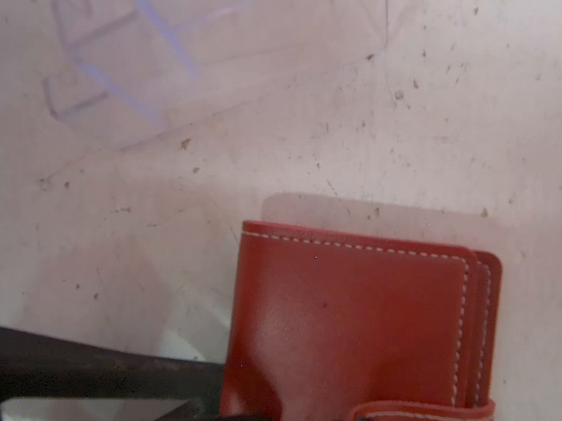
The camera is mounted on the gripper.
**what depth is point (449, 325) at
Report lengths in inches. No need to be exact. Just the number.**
4

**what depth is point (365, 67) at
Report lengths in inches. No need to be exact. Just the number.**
5

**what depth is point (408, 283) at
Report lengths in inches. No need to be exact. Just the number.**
4

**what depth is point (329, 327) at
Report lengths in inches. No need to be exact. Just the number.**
4

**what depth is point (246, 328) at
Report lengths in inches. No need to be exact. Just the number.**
5

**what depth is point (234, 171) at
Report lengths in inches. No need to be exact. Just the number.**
5

